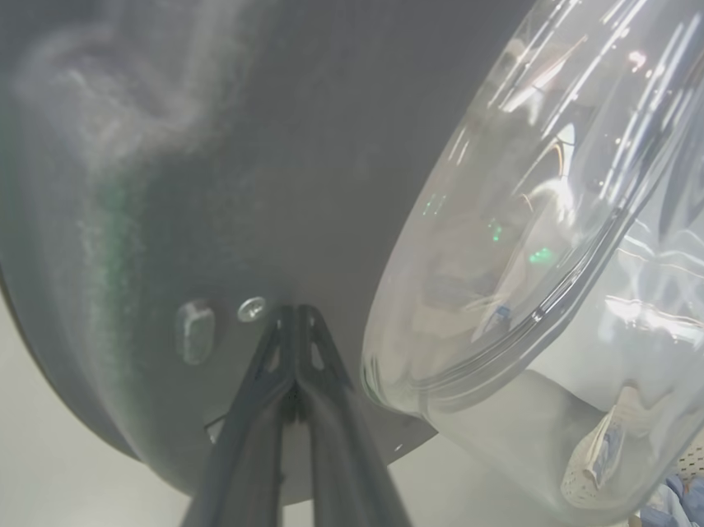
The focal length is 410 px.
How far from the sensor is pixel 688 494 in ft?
1.72

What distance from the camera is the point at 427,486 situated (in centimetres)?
54.3

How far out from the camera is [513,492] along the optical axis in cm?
55.4

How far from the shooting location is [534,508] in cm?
54.5

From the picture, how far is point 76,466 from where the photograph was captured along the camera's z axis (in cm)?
48.5

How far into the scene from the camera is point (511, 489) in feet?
1.83

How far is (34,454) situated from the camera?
48.3cm
